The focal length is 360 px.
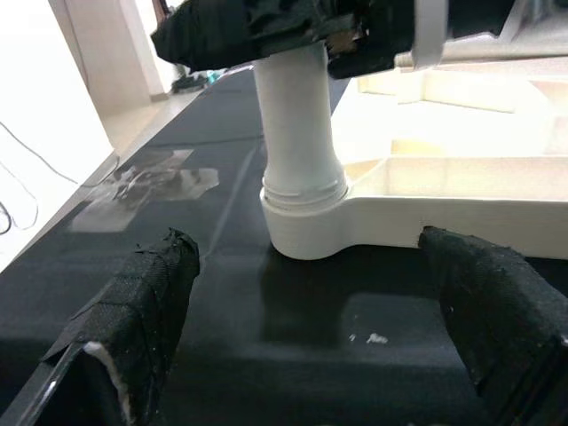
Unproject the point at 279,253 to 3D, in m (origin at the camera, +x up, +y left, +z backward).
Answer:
(-0.028, 0.004, -0.257)

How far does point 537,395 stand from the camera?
0.061 metres

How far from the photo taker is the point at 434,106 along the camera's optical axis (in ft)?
1.327

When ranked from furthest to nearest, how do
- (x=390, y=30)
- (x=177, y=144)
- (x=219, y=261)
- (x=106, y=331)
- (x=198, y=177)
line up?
(x=177, y=144)
(x=198, y=177)
(x=219, y=261)
(x=390, y=30)
(x=106, y=331)

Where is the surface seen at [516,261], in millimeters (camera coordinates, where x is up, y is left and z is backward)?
(-10, -48, -73)

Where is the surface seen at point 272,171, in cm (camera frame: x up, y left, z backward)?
(2.6, 0.7, -22.1)

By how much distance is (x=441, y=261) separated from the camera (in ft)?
0.303

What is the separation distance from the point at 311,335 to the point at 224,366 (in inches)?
1.97

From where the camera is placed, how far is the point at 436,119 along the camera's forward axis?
1.243ft

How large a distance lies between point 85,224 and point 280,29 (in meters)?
0.264

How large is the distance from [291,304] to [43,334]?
15.6 cm

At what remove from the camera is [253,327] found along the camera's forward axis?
0.206 meters

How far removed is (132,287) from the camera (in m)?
0.070

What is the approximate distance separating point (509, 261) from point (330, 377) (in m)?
0.129

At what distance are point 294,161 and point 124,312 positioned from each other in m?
0.157

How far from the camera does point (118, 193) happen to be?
36.6cm

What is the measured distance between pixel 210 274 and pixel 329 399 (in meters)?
0.115

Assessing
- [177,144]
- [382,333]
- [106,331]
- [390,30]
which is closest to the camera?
[106,331]

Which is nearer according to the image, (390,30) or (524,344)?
(524,344)

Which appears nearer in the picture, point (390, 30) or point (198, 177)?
point (390, 30)

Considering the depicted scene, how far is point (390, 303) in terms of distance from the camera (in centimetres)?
20.7

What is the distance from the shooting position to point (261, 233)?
0.280m

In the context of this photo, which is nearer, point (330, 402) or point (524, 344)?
point (524, 344)
